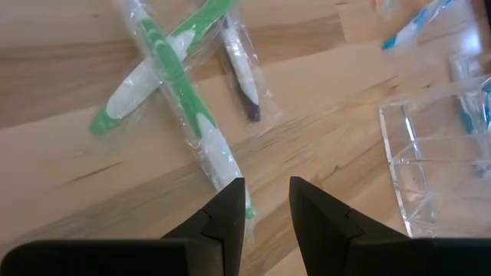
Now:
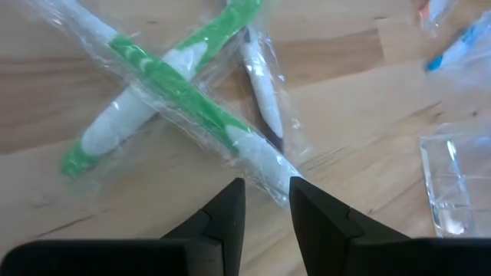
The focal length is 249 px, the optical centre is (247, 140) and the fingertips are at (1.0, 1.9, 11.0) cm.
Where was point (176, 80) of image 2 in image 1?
[173, 61]
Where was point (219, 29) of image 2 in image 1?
[204, 18]
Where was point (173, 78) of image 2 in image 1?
[172, 58]
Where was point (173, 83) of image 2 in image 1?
[171, 63]
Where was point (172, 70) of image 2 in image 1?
[172, 51]
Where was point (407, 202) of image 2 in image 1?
[369, 160]
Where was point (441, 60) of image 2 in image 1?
[395, 40]
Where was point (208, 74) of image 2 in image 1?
[196, 55]
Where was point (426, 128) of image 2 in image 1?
[384, 98]
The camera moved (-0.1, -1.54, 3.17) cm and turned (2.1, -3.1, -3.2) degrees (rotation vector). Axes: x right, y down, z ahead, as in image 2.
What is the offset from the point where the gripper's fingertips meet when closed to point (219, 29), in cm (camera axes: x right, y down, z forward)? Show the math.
Same point in image 1: (204, 18)
Lens distortion: small
With the camera's turn undone = (204, 18) rotated by (-2.1, 3.1, 3.2) degrees = (225, 28)
Shift in x = 225 - 219 = 6 px, too small to triangulate
Depth by eye ≈ 11.9 cm
Right of the camera = (x - centre x) * depth / focal length = (219 - 247) * 11.9 / 249 = -1.3 cm
Down from the camera = (y - centre y) * depth / focal length = (29 - 140) * 11.9 / 249 = -5.3 cm
Offset = (right, down, depth) - fingertips = (-1.3, -5.3, 11.9) - (1.0, 1.9, 11.0) = (-2.3, -7.2, 0.9) cm
If I closed now, would that point be between the fingertips? no
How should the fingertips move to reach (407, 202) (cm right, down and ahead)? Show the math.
Same point in image 1: (369, 160)
Lens distortion: small
With the camera's turn undone = (369, 160) rotated by (-2.1, 3.1, 3.2) degrees = (385, 177)
Shift in y = 177 - 202 = -25 px
Pixels from centre = 177 - 140 = 37 px
Depth = (focal length * move down - pixels from centre * move ahead) / shift = (249 * (-1.54) - 37 * 3.17) / (-25) = (-383.46 - 117.29) / (-25) = -500.75 / (-25) = 20.0 cm
Right of the camera ≈ 13.1 cm
Down from the camera ≈ 5.1 cm
Offset = (right, down, depth) - fingertips = (13.1, 5.1, 20.0) - (1.0, 1.9, 11.0) = (12.1, 3.2, 9.0) cm
If I closed now, would that point be between the fingertips? no
